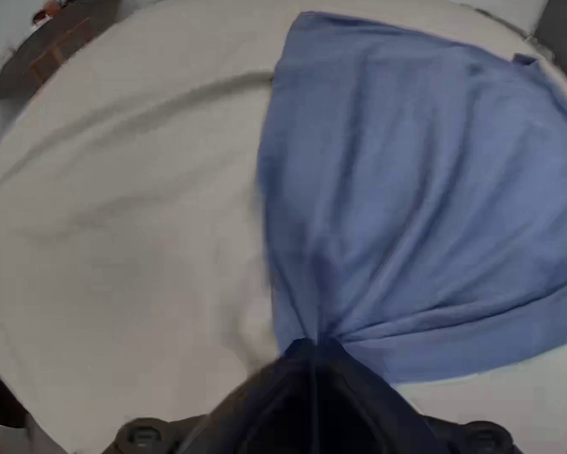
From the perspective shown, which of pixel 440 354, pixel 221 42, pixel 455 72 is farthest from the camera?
pixel 221 42

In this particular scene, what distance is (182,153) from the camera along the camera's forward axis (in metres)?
0.192

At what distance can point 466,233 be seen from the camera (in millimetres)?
145

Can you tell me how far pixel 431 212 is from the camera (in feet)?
0.493

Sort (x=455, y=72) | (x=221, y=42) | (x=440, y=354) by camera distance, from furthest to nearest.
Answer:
1. (x=221, y=42)
2. (x=455, y=72)
3. (x=440, y=354)

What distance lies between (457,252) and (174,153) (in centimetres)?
24.2

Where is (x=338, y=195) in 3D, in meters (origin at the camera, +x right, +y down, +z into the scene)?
(0.038, -0.022, 0.164)

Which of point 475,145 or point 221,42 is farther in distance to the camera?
point 221,42

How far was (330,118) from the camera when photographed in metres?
0.178

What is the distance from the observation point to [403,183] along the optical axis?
6.29 inches

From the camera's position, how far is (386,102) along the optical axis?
0.176 meters

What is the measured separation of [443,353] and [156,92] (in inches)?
14.96

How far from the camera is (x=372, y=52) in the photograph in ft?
0.613

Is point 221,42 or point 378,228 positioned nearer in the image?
point 378,228

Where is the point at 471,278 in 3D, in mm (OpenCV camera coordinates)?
(140, 39, 141)

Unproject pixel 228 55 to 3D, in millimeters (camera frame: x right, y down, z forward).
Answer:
(-75, -215, 254)

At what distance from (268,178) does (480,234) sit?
171 mm

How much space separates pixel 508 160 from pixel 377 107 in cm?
13.1

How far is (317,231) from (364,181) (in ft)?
0.166

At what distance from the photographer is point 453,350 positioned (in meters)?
0.134

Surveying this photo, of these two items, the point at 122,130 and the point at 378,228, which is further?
the point at 122,130

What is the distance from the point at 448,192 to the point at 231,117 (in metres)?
0.190

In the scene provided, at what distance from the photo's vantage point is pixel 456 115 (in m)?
0.163
